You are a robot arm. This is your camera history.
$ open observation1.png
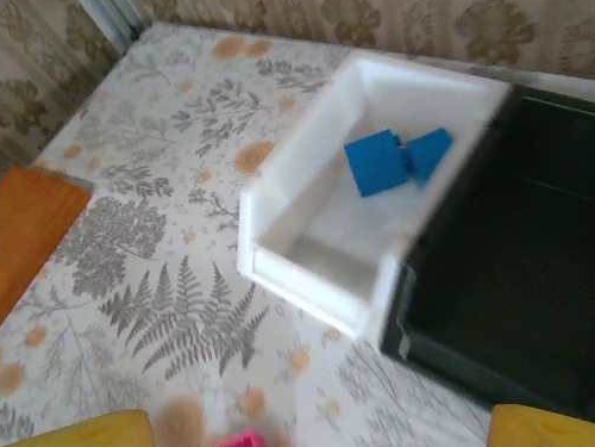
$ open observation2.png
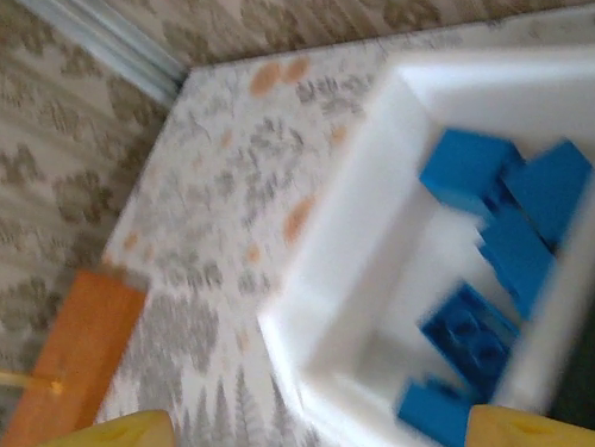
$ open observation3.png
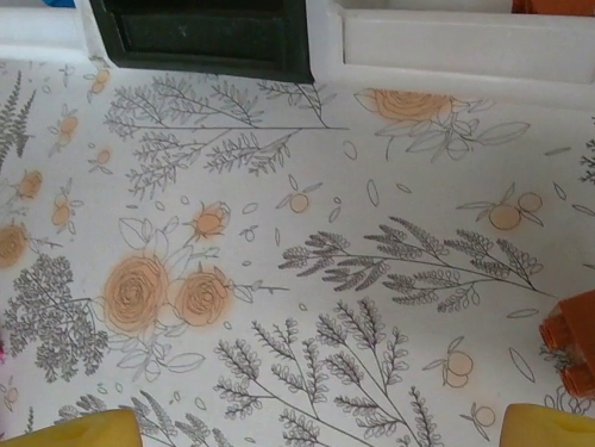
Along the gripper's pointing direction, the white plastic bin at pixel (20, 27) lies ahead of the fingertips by 0.227 metres.
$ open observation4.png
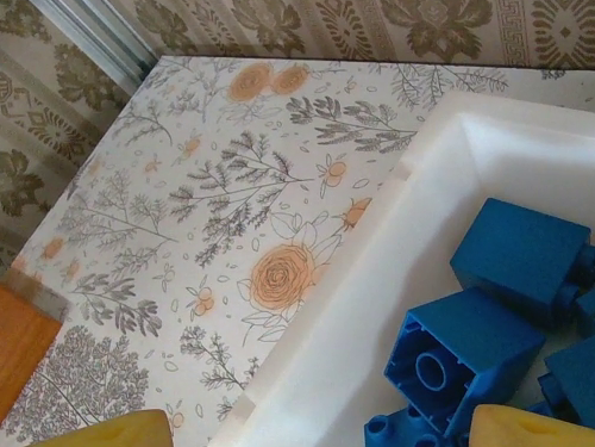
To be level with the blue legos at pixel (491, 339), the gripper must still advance 0.053 metres.
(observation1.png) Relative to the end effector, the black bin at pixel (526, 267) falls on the right.
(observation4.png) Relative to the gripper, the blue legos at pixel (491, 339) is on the right.
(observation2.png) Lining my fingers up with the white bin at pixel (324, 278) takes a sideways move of 0.004 metres to the right.
